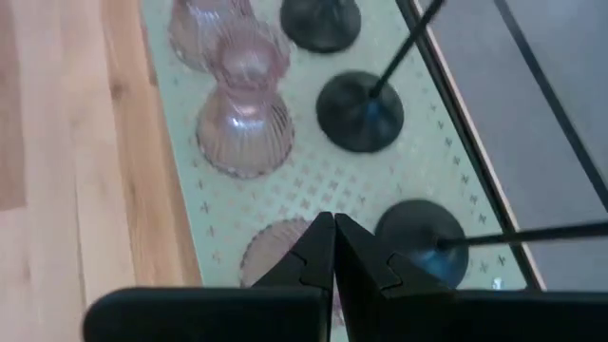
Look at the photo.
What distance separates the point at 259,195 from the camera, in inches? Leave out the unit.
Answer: 8
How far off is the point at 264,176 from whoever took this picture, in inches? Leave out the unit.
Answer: 8
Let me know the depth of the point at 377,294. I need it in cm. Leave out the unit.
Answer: 6
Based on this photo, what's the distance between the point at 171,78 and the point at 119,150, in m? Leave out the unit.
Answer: 0.16
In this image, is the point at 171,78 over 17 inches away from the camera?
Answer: no
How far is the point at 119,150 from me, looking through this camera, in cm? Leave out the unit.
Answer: 34
